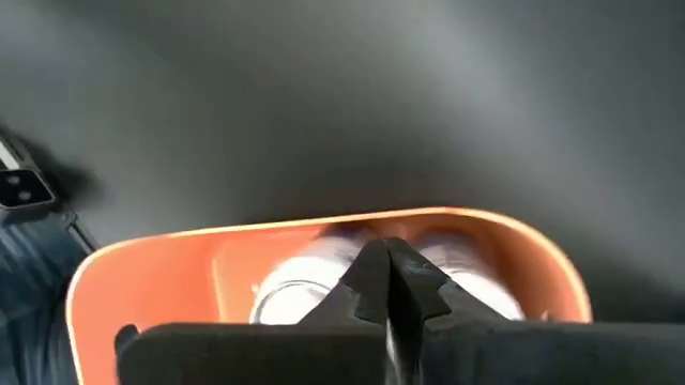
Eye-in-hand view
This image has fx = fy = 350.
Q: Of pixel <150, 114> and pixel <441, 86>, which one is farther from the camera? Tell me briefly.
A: Pixel <150, 114> lies farther out.
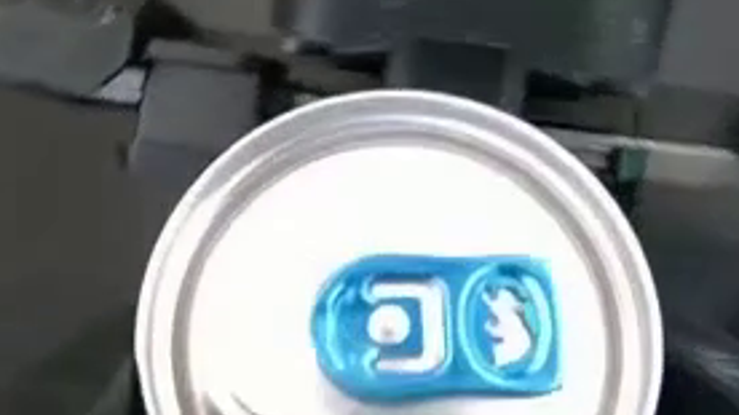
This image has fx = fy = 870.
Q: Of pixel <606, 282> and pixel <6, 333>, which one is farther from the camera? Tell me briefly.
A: Pixel <6, 333> lies farther out.
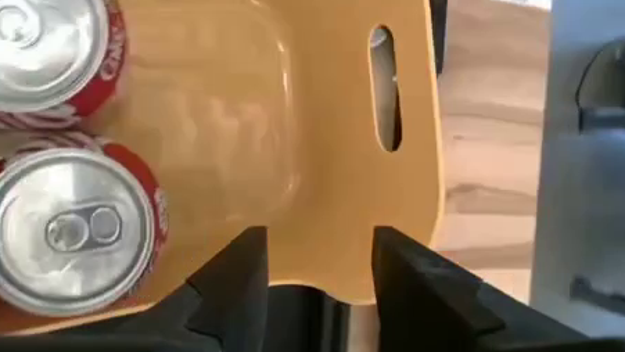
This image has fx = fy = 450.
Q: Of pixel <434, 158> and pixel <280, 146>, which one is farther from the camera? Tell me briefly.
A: Pixel <280, 146> lies farther out.
